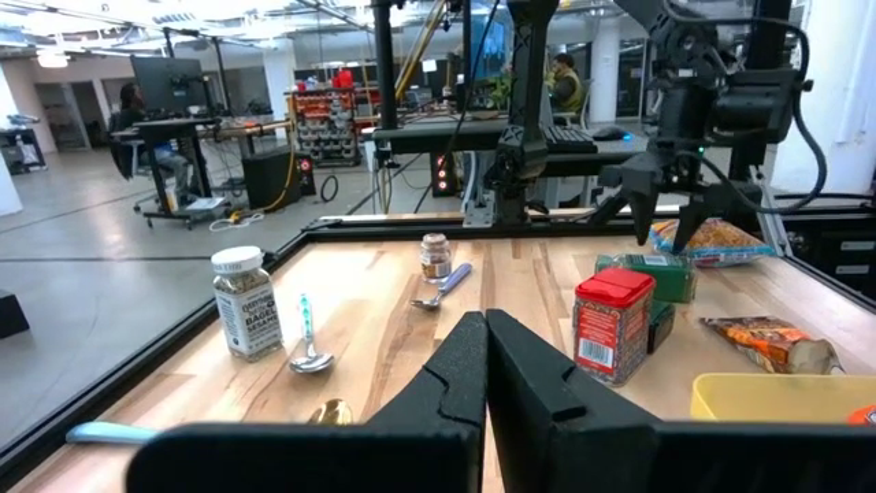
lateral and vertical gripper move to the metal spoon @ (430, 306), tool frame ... left: 2.5 centimeters, down: 18.3 centimeters
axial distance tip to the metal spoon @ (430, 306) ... 37.1 centimeters
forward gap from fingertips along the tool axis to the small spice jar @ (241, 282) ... 29.1 centimeters
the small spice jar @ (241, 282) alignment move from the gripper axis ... left: 20.4 centimeters, down: 11.9 centimeters
